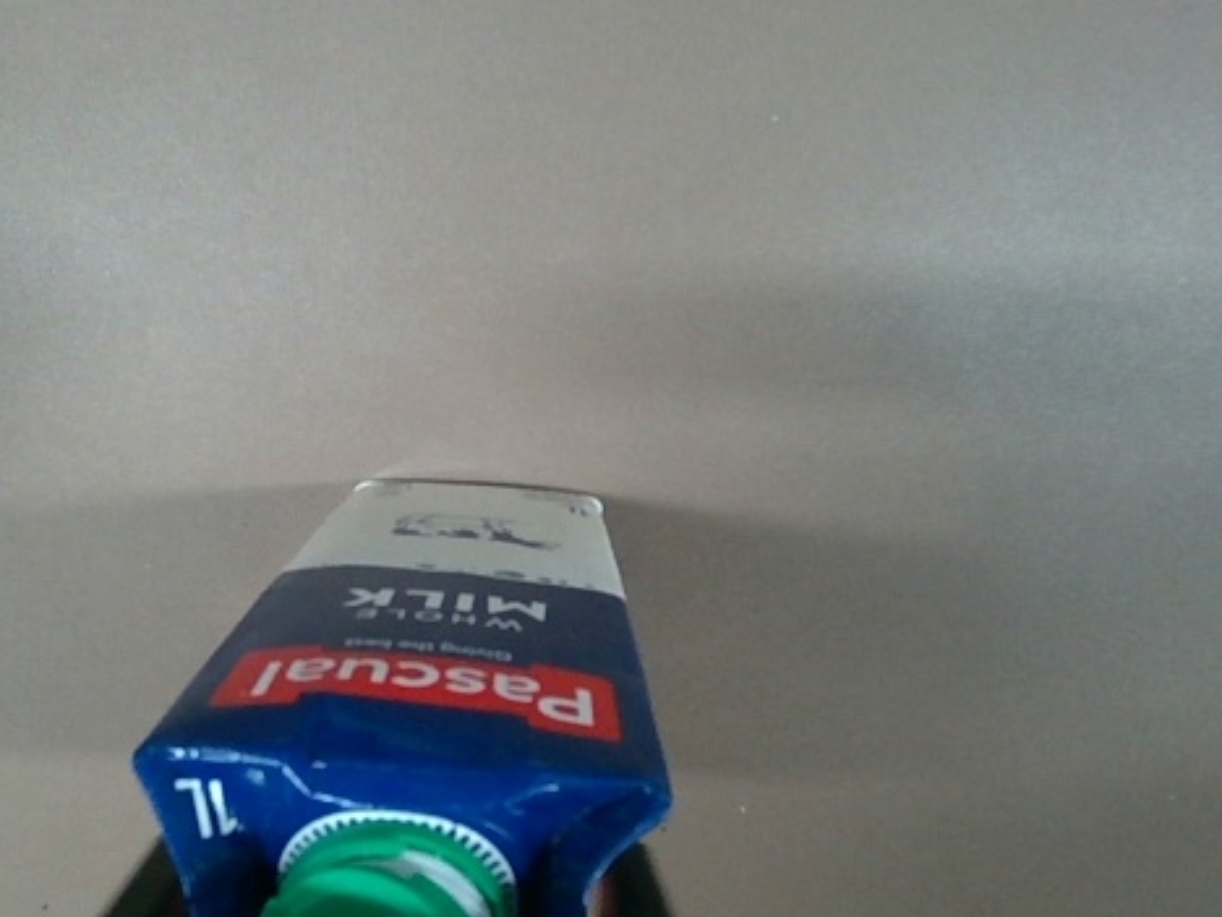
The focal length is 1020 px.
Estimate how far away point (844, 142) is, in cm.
27.9
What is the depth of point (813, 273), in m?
0.287
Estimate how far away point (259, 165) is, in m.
0.289
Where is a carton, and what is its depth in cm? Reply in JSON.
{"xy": [416, 792], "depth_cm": 12.8}
